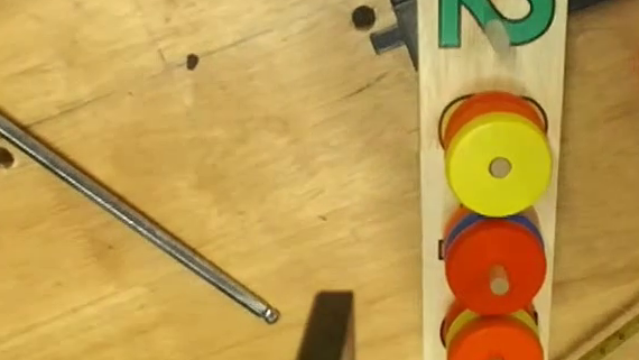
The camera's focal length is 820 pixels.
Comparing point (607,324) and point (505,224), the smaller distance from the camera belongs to point (505,224).
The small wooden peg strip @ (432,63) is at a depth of 296 mm.
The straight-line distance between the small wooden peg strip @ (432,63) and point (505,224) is 64 mm.
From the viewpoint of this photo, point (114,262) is 365 mm away.
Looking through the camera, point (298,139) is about 340 mm away.
